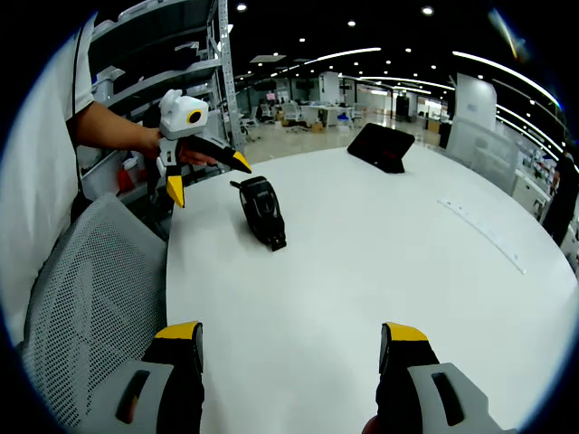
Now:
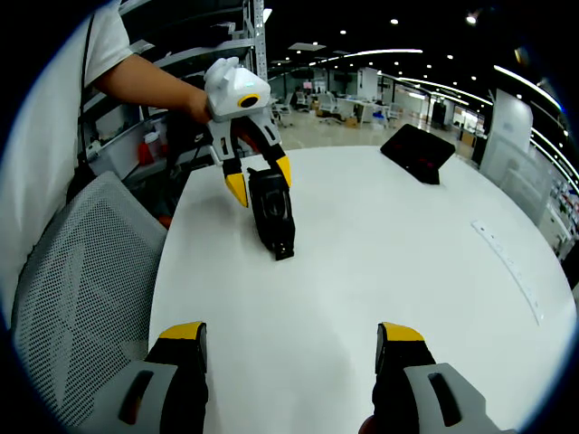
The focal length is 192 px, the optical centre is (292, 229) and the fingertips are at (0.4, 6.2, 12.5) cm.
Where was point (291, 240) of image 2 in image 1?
[282, 233]
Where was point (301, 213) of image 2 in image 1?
[286, 213]
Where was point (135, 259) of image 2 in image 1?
[142, 273]
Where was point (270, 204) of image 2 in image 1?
[263, 203]
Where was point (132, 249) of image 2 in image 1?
[138, 264]
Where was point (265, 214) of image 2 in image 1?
[259, 213]
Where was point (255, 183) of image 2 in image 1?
[245, 188]
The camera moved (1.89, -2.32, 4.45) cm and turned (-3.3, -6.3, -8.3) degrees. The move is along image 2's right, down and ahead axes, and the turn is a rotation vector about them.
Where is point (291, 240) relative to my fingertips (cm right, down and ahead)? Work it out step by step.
In image 1: (282, 233)
Lens distortion: small
Corrected for the turn = (282, 233) rotated by (3.3, 6.3, 8.3) degrees = (303, 222)
Disparity in y = 222 - 240 = -18 px
Pixels from centre = 222 - 229 = -7 px
Depth = (focal length * move down - pixels from centre * move ahead) / disparity = (192 * (-2.32) - (-7) * 4.45) / (-18) = (-445.44 - (-31.15)) / (-18) = -414.29 / (-18) = 23.0 cm
Right of the camera = (x - centre x) * depth / focal length = (291 - 292) * 23.0 / 192 = -0.1 cm
Down from the camera = (y - centre y) * depth / focal length = (240 - 229) * 23.0 / 192 = 1.3 cm
From the fingertips = (right, down, depth) - fingertips = (-0.1, 1.3, 23.0) - (0.4, 6.2, 12.5) = (-0.5, -4.9, 10.5) cm
Between the fingers? no
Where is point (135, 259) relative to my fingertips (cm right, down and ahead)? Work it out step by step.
In image 1: (142, 273)
Lens distortion: too large to triangulate
Depth by eye: about 21.6 cm
Right of the camera: about -24.0 cm
Down from the camera: about 4.5 cm
From the fingertips = (right, down, depth) - fingertips = (-24.0, 4.5, 21.6) - (0.4, 6.2, 12.5) = (-24.4, -1.7, 9.1) cm
Between the fingers? no
